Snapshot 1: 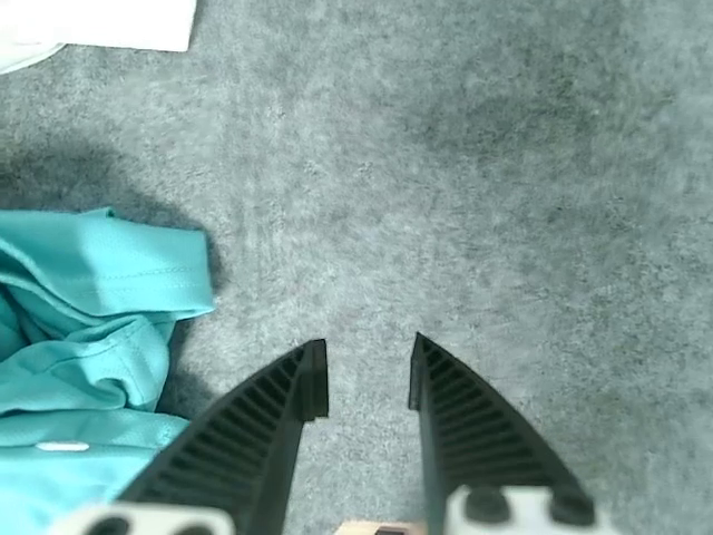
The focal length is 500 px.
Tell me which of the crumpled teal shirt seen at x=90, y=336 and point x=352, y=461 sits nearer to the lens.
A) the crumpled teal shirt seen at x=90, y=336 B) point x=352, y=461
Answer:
A
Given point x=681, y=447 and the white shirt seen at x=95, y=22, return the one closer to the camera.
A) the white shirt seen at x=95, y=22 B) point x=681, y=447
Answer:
A
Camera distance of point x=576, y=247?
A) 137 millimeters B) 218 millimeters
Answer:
B
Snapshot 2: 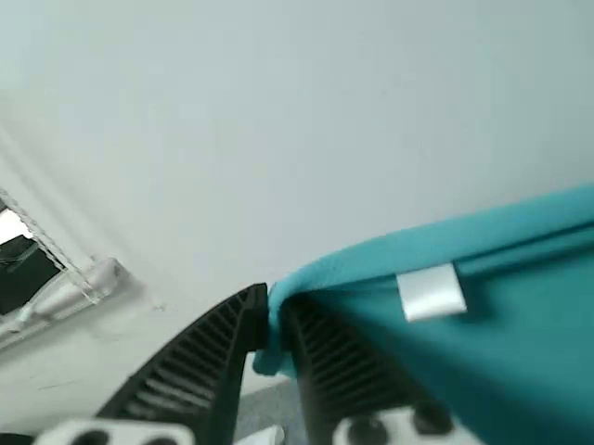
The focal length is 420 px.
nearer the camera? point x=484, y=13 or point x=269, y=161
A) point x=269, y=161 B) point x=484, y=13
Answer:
B
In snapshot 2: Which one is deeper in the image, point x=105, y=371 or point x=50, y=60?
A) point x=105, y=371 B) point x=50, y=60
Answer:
A
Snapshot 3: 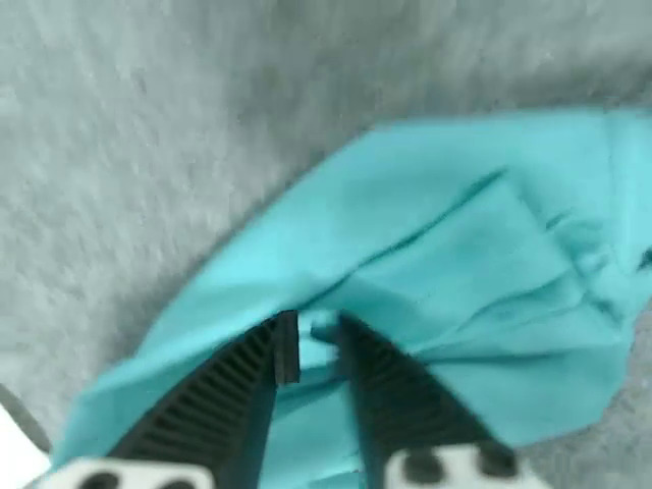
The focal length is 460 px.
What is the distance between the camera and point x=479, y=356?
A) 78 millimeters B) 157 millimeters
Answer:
B
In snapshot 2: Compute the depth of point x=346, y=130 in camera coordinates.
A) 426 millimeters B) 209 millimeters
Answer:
A
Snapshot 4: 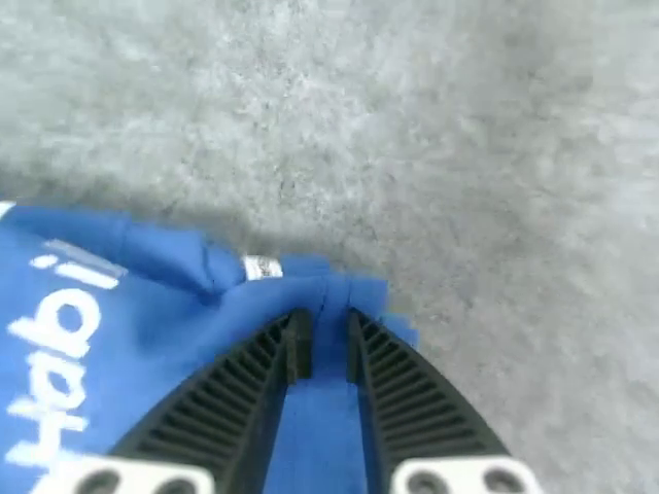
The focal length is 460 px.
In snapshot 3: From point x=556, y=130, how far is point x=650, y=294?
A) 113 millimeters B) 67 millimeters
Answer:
B
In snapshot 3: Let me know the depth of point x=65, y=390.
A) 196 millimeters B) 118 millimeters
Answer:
A
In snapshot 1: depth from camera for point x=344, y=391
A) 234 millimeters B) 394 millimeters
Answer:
A
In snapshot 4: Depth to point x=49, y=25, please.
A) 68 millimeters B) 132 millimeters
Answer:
B
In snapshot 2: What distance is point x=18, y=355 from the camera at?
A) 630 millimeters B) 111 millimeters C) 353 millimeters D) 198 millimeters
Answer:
A
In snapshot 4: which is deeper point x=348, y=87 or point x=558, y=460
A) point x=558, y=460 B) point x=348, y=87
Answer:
A
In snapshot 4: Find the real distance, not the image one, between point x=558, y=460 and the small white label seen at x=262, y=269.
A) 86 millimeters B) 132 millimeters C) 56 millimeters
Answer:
B
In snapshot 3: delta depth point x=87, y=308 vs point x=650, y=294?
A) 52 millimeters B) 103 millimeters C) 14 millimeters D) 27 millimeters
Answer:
D
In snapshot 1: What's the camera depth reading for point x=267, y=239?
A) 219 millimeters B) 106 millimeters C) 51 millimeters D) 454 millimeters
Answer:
A
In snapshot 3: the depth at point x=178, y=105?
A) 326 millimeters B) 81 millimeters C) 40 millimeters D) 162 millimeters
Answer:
D
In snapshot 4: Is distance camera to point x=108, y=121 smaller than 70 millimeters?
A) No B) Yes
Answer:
A
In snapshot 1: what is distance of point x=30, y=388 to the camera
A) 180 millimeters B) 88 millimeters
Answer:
A
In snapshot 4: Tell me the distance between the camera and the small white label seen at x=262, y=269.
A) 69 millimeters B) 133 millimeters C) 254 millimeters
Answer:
B
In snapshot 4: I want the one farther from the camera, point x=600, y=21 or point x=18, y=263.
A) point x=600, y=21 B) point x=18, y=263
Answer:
A
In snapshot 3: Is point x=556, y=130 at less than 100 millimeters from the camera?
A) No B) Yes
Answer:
A
